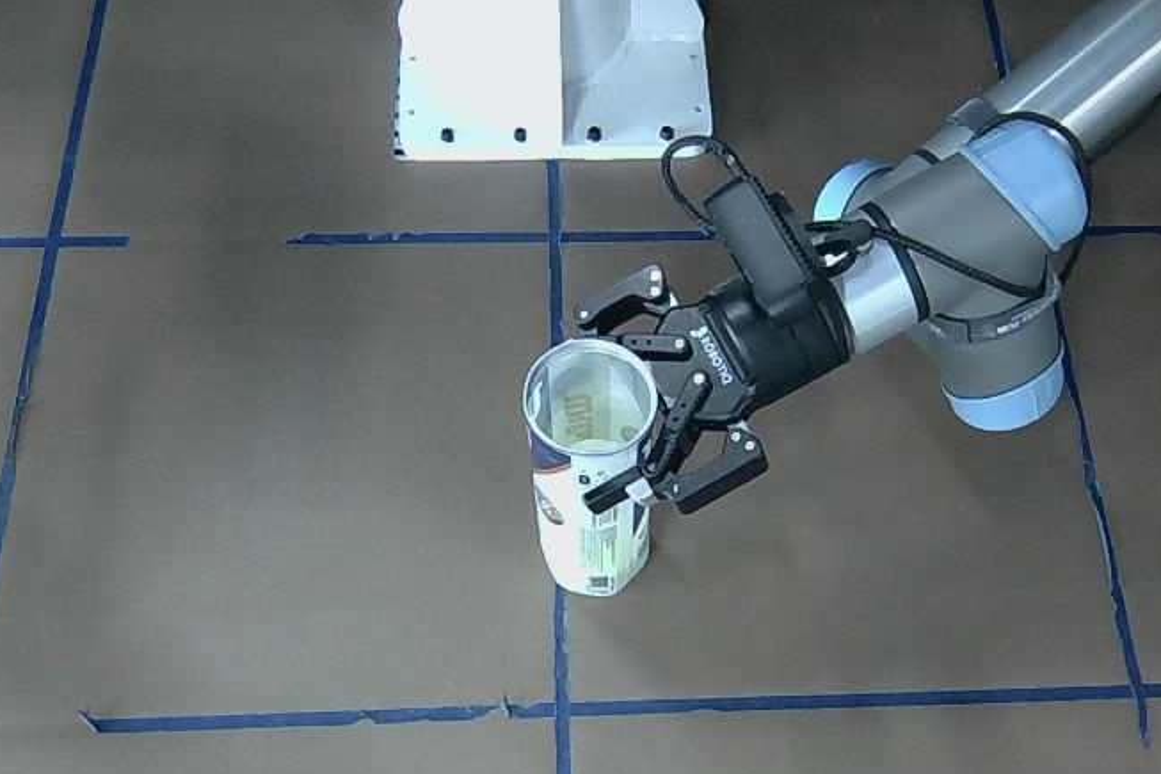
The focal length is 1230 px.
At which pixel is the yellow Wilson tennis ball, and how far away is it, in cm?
(582, 410), 75.9 cm
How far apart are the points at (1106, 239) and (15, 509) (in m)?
0.877
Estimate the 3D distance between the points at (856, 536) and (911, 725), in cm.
14.5
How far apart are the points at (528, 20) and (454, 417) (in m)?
0.332
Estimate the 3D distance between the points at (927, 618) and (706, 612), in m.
0.158
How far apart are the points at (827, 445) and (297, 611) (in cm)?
40.6
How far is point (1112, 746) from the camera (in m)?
0.842
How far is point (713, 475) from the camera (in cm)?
68.8
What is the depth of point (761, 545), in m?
0.888
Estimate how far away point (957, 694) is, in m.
0.849
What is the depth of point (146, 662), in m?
0.837
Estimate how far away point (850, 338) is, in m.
0.687
